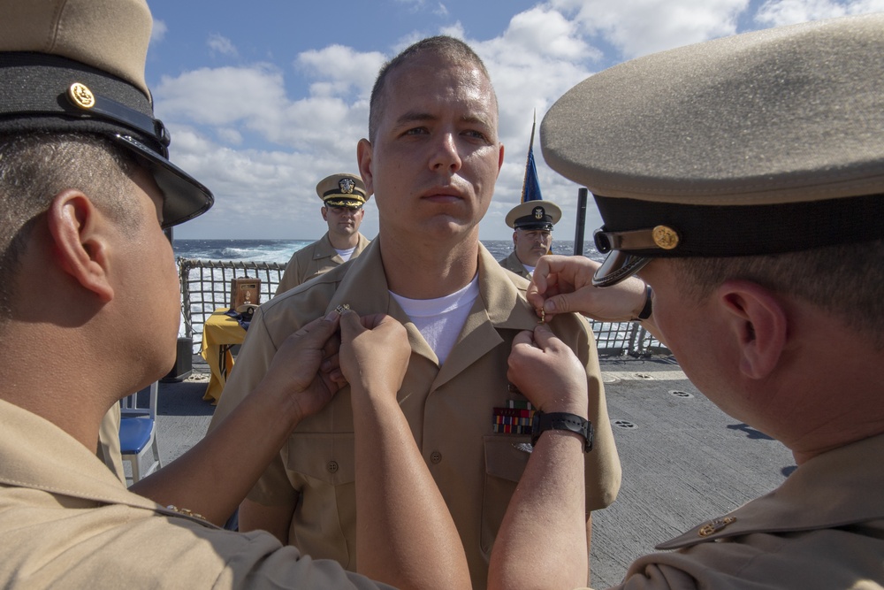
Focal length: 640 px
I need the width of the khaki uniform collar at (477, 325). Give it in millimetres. 255 millimetres
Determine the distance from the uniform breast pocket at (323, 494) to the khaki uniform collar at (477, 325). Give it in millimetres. 271 millimetres
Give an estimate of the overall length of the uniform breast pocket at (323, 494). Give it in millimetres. 146 millimetres
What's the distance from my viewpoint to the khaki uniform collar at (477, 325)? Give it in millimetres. 791 millimetres
